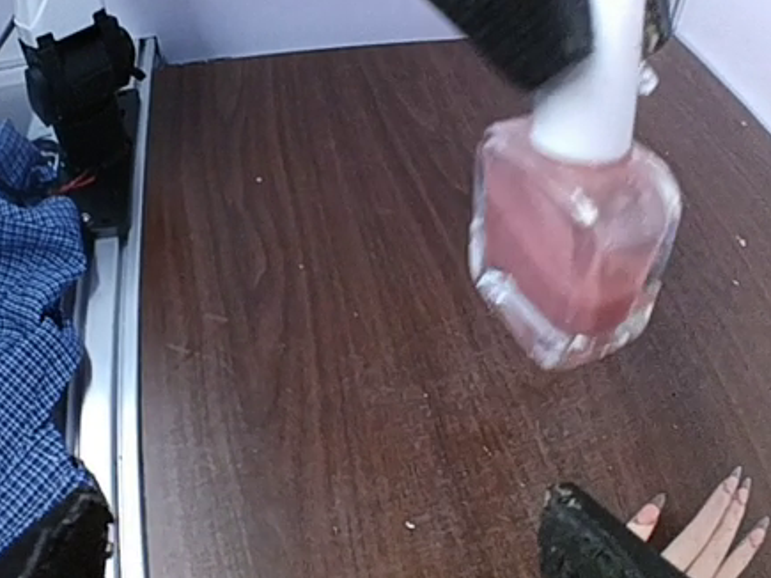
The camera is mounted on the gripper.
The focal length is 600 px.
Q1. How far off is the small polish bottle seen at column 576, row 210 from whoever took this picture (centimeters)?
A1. 8.0 centimetres

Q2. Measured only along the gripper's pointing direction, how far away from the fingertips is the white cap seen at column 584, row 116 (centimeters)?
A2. 1.4 centimetres

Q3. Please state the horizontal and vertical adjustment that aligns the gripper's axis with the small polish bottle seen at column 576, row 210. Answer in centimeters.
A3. right: 3.6 centimetres, up: 5.4 centimetres

